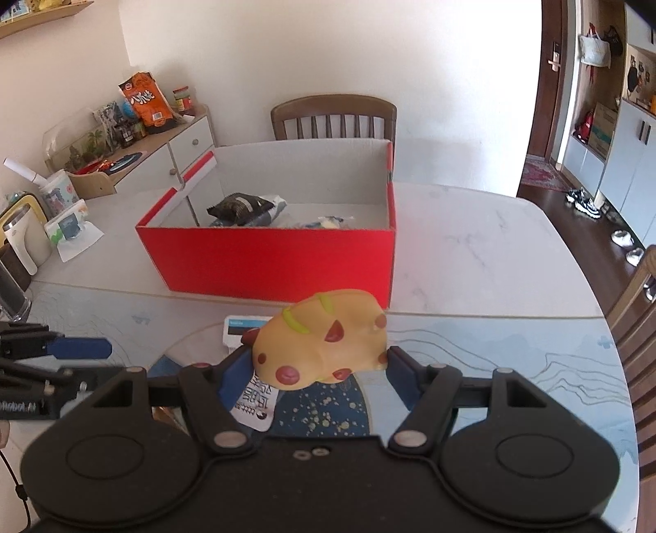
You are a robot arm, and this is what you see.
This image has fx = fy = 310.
When the soft yellow toy is moved over to the red cardboard box at column 279, row 263, does it end up farther from the camera or closer to it? Answer: farther
Is the width of the soft yellow toy larger than 1.9cm? Answer: Yep.
